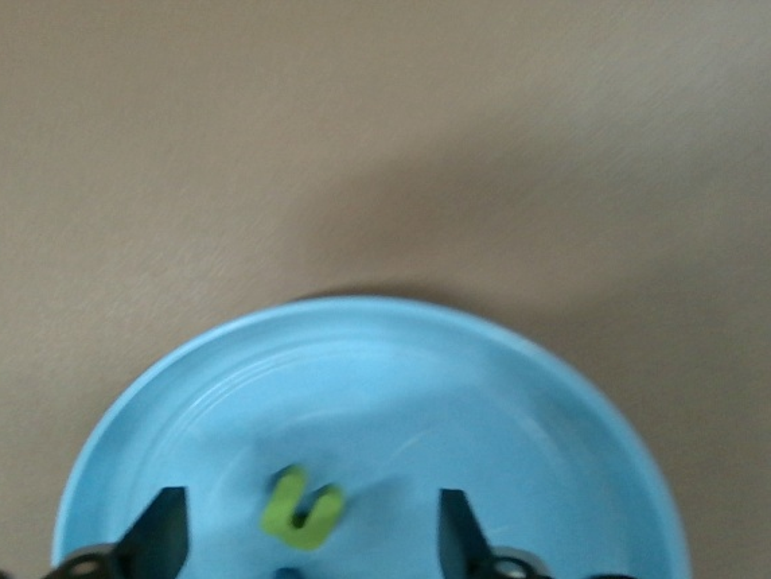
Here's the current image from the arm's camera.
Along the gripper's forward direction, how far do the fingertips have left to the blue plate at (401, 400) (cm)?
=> 1.3 cm
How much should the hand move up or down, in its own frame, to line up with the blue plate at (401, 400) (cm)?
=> up 3.7 cm
